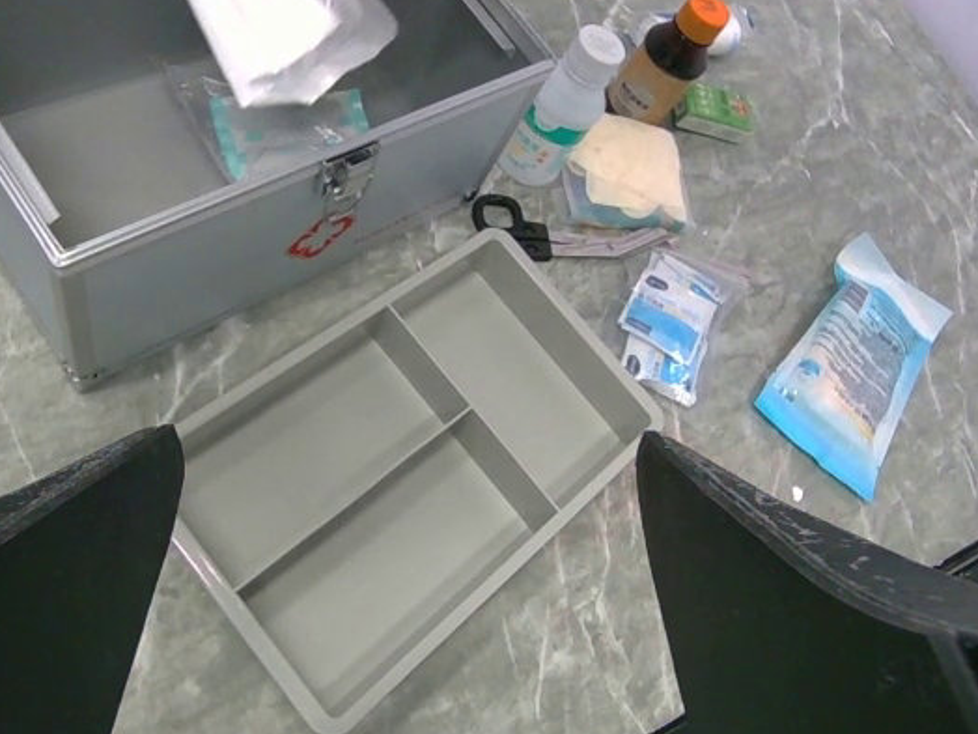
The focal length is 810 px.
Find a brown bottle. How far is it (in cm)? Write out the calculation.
Location: (663, 68)
Opposite edges: (644, 39), (697, 77)
Size in pixels = sqrt((697 - 644)^2 + (77 - 39)^2) = 65 px
Real size ≈ 4.2 cm
Depth = focal length * real size / size in pixels = 810 * 4.2 / 65 = 52.3 cm
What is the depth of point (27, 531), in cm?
9.5
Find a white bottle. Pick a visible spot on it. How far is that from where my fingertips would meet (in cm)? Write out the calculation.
Where the fingertips would meet: at (405, 449), depth ≈ 14.9 cm
White bottle: at (570, 105), depth ≈ 45.8 cm
Ahead = object depth - fingertip depth = 45.8 - 14.9 = 30.9 cm
Right of the fingertips ≈ 8.1 cm
Down from the fingertips ≈ -15.9 cm
Total distance = sqrt(ahead^2 + right^2 + down^2) = sqrt(30.9^2 + 8.1^2 + (-15.9)^2) = 35.7 cm
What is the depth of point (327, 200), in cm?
35.8
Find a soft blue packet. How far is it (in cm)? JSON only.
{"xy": [833, 396], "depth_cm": 50.8}
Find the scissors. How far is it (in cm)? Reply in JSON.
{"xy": [547, 245], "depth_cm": 49.3}
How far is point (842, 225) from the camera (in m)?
0.598
